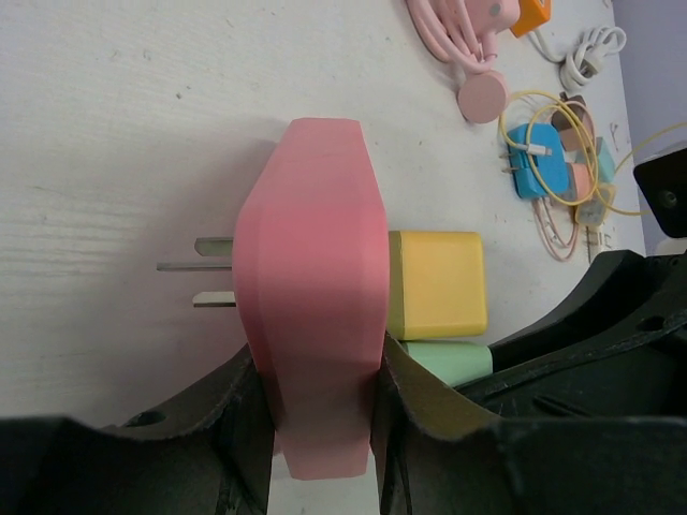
From the camera, how far is point (157, 261)? In mm, please. Roughly is fine. Number only. -> 159
The pink socket near (317, 311) and point (392, 313): which is further from the camera? -> point (392, 313)
Compared with point (31, 425), is point (86, 221) closer to the camera? Yes or no? -> no
camera to point (16, 97) distance pls
In mm, please. Roughly is fine. Number only. -> 136
What is the true 3D distance from point (392, 313) to the pink socket near (317, 311)? In mm, please. Roughly is fine. Number only. -> 72
What depth would a depth sensor at the camera report for point (519, 412)? In mm, please. Roughly is fine. Number only. -> 140
Judge whether point (560, 307) lies more than 80 mm away from the camera. Yes or no? -> yes
